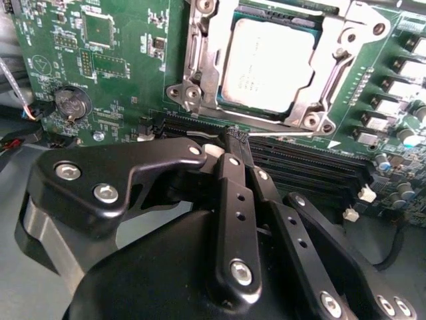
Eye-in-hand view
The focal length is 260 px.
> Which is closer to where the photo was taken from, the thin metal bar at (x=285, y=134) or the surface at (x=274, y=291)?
surface at (x=274, y=291)
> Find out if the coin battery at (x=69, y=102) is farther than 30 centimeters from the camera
No
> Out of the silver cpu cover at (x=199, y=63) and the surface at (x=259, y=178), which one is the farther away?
silver cpu cover at (x=199, y=63)
